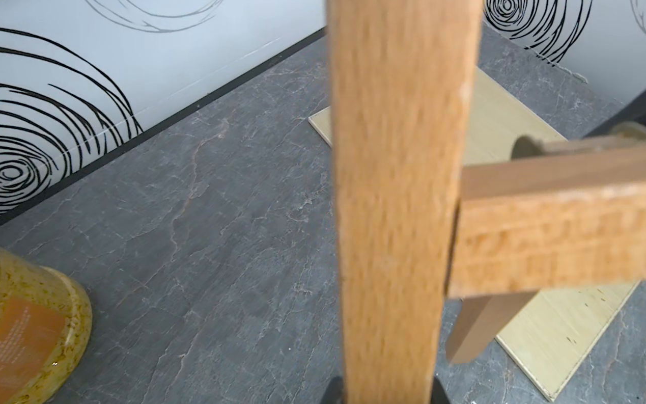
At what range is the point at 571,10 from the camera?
1.748ft

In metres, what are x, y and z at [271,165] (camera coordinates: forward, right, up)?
(0.490, -0.066, 0.047)

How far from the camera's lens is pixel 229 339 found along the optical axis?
0.385m

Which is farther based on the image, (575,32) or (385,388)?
(575,32)

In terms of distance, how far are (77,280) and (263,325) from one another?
0.210 m

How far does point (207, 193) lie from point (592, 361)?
0.494 meters

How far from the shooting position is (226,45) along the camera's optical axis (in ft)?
1.844

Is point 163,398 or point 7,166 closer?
point 163,398

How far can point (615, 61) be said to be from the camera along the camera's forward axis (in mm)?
518

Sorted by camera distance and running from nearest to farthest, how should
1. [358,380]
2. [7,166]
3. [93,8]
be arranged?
[358,380], [93,8], [7,166]

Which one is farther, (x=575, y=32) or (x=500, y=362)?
(x=575, y=32)

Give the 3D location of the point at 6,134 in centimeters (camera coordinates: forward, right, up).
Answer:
(46.6, -35.4, 7.4)

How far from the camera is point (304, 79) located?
0.567 m

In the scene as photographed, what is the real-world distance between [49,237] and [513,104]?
648mm

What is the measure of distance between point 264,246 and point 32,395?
224 mm

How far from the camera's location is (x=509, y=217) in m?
0.048

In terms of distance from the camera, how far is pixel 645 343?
334 millimetres

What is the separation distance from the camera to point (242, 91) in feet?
1.837

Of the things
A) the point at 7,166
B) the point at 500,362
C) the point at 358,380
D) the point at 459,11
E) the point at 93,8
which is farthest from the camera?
the point at 7,166

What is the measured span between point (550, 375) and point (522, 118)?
349 millimetres

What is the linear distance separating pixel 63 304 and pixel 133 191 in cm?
15.4

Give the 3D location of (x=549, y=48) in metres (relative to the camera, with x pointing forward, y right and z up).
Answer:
(0.599, 0.445, 0.285)

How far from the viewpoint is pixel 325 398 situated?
8.6 cm
